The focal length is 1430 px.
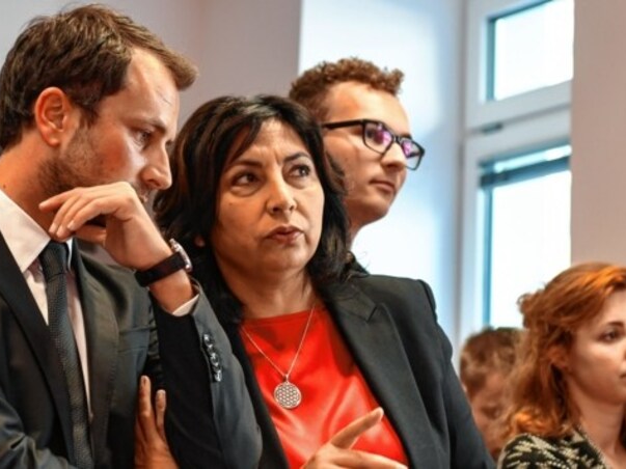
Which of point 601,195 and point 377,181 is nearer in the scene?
point 377,181

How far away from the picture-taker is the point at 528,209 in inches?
211

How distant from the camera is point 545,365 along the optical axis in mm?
3437

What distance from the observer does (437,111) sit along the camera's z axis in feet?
18.1

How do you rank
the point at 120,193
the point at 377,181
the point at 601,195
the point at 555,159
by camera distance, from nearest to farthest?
1. the point at 120,193
2. the point at 377,181
3. the point at 601,195
4. the point at 555,159

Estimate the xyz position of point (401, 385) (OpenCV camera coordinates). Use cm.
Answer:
(14, 25, 235)

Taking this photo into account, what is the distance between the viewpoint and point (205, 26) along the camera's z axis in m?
5.74

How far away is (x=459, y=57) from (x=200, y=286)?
137 inches

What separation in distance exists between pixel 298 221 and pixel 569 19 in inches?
124

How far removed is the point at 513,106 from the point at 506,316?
0.79m

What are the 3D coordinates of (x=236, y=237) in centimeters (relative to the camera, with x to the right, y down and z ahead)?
(-13, 0, 238)

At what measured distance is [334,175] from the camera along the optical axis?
99.7 inches

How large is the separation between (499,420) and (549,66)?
192cm

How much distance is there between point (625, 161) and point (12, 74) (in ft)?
7.27

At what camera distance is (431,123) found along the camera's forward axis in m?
5.48

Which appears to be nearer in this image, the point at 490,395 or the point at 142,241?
the point at 142,241

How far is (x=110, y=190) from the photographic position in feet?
6.90

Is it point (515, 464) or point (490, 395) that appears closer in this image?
point (515, 464)

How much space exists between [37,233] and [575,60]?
247 cm

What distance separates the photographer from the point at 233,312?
2.38m

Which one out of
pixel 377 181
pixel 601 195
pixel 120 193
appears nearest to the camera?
pixel 120 193

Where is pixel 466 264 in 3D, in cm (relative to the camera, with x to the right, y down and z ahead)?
(59, 11, 548)

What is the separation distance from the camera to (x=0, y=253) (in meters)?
2.10
